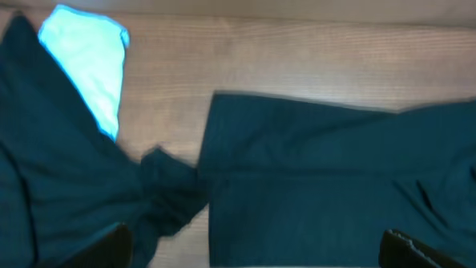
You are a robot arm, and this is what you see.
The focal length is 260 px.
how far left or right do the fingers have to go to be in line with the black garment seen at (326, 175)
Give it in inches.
Something like 4.8in to the right.
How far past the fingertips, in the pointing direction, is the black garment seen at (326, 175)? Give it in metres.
Approx. 0.319m.
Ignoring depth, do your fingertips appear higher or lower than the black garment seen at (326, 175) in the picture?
The fingertips are lower in the picture.
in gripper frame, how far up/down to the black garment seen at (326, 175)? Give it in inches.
It's 7.0in down.
